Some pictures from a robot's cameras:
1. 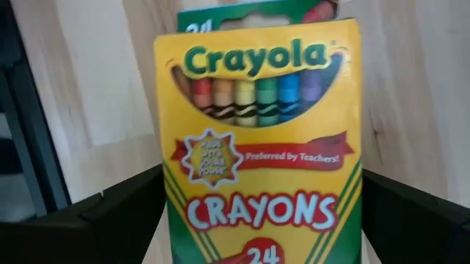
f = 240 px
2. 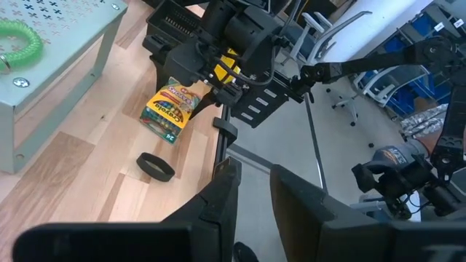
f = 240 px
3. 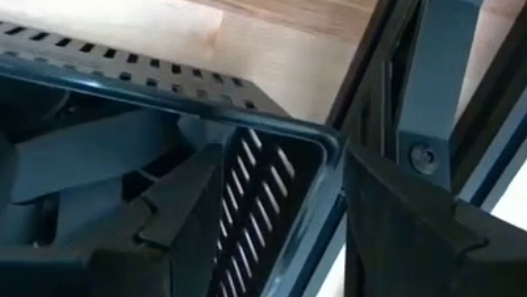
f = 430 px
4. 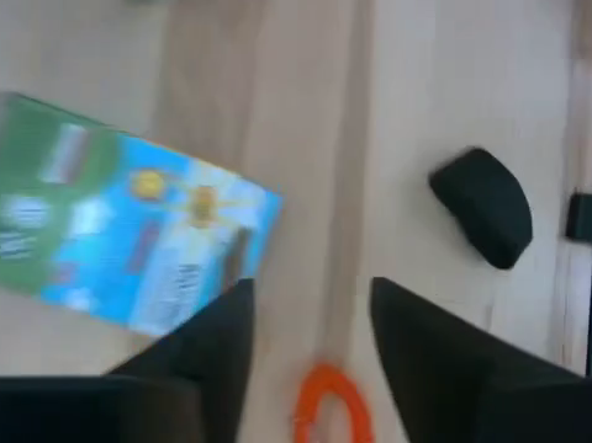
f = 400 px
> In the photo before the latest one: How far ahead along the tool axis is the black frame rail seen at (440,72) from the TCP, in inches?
The black frame rail seen at (440,72) is 1.0 inches ahead.
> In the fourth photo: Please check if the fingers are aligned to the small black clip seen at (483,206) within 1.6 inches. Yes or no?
No
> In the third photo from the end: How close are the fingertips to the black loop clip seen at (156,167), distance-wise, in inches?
approx 11.1 inches
